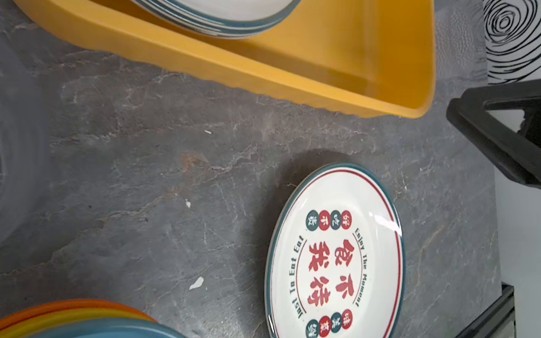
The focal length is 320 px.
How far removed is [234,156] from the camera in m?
0.259

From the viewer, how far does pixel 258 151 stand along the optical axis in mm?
273

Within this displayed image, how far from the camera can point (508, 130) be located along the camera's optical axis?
20.8cm

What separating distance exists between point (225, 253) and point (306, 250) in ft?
0.265

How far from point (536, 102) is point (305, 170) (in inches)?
7.10

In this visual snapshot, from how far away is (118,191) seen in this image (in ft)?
0.674

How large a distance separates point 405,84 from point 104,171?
0.967 ft

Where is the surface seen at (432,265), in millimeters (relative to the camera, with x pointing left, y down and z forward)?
(-235, 131, 438)

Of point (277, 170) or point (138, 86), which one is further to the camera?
point (277, 170)

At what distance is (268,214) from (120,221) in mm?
116

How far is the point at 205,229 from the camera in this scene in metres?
0.238

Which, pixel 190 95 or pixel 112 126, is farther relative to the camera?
pixel 190 95

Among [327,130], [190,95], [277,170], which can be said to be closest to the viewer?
[190,95]

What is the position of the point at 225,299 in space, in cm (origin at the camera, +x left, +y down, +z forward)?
(3.5, 9.4, 24.1)

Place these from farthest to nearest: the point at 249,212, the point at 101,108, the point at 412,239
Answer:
the point at 412,239, the point at 249,212, the point at 101,108

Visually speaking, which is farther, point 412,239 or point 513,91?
point 412,239

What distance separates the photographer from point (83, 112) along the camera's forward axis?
199 millimetres

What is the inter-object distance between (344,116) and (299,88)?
0.152 m

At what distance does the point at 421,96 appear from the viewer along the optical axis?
12.54 inches

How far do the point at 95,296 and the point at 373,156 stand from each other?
30.2cm

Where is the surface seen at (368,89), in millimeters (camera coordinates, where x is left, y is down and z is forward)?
(-111, -82, 362)

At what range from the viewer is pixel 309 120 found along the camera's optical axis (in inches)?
12.35

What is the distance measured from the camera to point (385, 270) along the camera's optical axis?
343 millimetres
